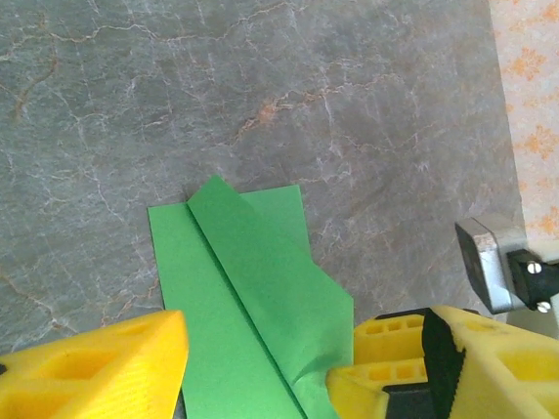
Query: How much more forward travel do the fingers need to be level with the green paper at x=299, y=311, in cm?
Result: About 8.2 cm.
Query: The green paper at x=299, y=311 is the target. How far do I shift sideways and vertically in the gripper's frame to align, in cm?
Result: 0.2 cm to the left, 7.4 cm down.
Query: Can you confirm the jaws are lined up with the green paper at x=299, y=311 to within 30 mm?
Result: Nope.
